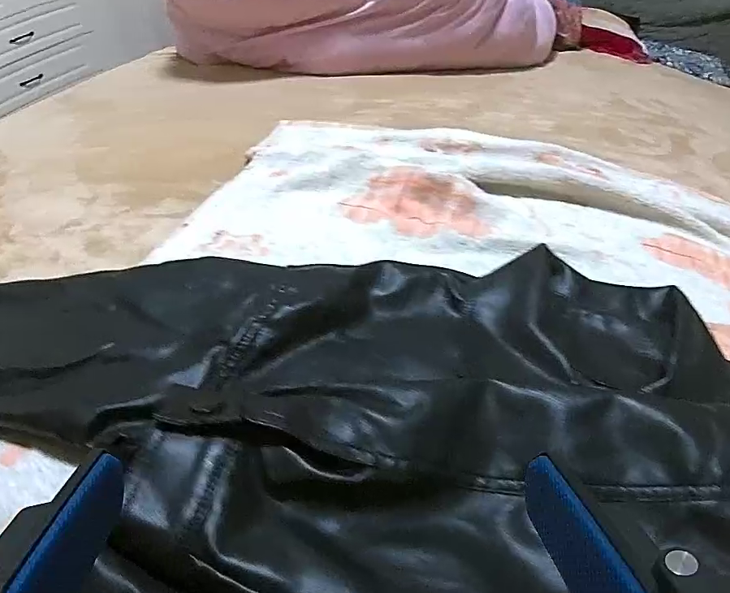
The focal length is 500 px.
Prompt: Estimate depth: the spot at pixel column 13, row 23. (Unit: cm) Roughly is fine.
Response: 145 cm.

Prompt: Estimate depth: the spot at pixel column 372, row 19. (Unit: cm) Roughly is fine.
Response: 83 cm.

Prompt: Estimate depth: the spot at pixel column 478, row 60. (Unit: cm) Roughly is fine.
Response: 93 cm.

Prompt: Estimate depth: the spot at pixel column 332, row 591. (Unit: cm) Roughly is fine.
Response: 18 cm.

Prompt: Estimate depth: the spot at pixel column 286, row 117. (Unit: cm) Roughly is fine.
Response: 70 cm.

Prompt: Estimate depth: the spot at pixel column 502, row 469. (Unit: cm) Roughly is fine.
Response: 22 cm.

